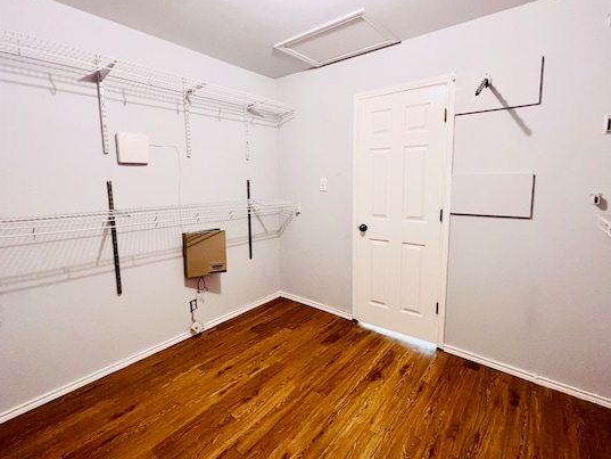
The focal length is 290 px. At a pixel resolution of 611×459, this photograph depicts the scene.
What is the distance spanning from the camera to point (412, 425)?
5.64ft

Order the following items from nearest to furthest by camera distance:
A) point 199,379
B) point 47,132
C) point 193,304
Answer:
point 47,132, point 199,379, point 193,304

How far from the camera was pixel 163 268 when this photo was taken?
242 cm

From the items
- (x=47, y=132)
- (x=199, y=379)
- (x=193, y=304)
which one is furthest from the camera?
(x=193, y=304)

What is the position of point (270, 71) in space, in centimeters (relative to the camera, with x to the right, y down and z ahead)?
(-35, -161, 289)

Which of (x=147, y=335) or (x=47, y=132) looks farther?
(x=147, y=335)

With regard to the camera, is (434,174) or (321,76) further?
(321,76)

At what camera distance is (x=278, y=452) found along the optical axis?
1573 millimetres

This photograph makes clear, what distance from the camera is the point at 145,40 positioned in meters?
2.13

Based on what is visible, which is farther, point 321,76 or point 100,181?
point 321,76

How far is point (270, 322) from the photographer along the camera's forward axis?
2893 mm

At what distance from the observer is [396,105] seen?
7.69 feet

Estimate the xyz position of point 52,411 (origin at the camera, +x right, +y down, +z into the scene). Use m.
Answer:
(-1.51, 1.08, 1.86)

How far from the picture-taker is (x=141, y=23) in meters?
1.99

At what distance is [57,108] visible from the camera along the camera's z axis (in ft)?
5.91

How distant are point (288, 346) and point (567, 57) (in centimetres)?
273

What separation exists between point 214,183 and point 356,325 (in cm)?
188

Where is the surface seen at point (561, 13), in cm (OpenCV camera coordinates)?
(152, -129, 164)

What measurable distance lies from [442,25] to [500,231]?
1520 mm

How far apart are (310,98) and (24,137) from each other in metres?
2.18

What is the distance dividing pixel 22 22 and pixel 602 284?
368 centimetres

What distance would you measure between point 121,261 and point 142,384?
2.81 feet

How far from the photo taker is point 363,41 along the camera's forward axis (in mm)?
2235
